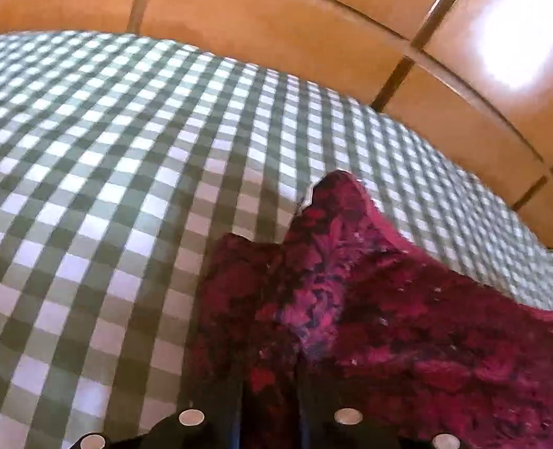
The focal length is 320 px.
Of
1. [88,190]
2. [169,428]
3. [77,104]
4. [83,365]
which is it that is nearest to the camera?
[169,428]

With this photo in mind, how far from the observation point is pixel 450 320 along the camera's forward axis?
0.147 metres

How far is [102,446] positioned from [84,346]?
71 mm

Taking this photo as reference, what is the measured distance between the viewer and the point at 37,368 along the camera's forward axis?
0.094 m

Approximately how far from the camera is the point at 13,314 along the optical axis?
103 mm

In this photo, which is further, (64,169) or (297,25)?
(297,25)

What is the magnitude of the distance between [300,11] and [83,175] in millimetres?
368

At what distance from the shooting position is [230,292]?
148 millimetres

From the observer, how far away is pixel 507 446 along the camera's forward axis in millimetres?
94

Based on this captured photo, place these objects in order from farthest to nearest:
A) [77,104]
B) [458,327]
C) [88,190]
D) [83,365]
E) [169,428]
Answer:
[77,104], [88,190], [458,327], [83,365], [169,428]

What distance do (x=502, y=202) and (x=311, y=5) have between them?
447 mm

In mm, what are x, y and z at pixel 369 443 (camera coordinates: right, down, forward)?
(22, 49, 59)

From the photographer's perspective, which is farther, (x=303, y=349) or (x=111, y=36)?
(x=111, y=36)

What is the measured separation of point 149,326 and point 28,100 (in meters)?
0.236

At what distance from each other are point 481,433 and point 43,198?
259mm

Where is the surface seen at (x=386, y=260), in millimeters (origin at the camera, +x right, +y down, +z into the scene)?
(62, 19, 175)

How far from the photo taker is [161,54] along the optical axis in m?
0.331

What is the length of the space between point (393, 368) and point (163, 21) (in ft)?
1.635

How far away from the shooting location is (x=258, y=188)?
23.4 centimetres

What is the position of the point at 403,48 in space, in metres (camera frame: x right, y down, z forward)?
(0.183, -0.266, 0.399)

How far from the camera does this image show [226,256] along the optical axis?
6.48 inches

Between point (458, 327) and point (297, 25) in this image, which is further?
point (297, 25)

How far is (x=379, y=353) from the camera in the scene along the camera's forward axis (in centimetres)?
13.1
